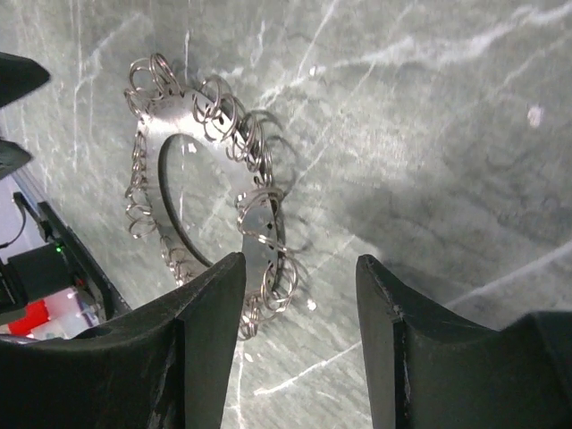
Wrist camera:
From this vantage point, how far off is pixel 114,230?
Approximately 38.2 centimeters.
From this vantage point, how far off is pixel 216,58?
Approximately 18.5 centimeters.
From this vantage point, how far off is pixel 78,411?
Approximately 5.3 centimeters.
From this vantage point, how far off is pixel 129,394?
Approximately 5.9 centimeters.
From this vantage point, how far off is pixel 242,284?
Approximately 14.5 centimeters.
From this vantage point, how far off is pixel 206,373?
Approximately 9.8 centimeters.
